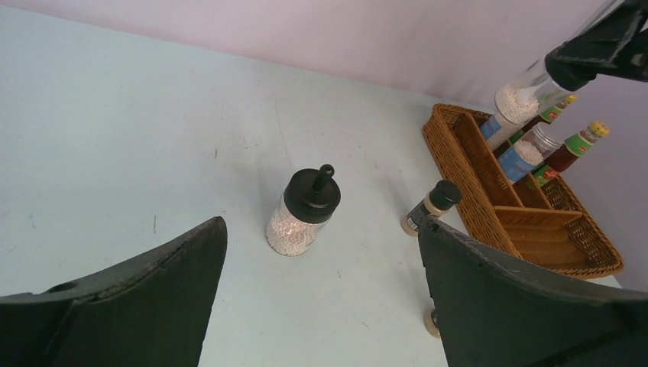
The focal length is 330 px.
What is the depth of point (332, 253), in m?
0.458
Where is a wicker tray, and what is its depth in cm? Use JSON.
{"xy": [534, 222], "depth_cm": 64.0}
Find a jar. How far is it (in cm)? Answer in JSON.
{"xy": [309, 202], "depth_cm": 35.5}
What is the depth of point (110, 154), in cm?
42.1
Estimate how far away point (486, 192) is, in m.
0.670
